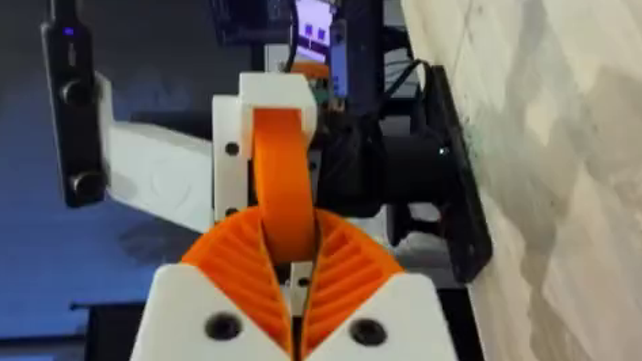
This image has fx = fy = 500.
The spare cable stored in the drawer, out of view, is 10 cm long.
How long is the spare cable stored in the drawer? The spare cable in the drawer is 10 cm long.
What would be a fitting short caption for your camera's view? Orange and white gripper beside a pale surface
Point (532, 135) or the table @ (580, 155): which one is farther away from the camera? point (532, 135)
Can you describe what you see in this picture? My white and orange gripper fingers are in the foreground, with an orange part between them, black and white equipment behind, a pale, marked surface along the right and a dim bluish area on the left.
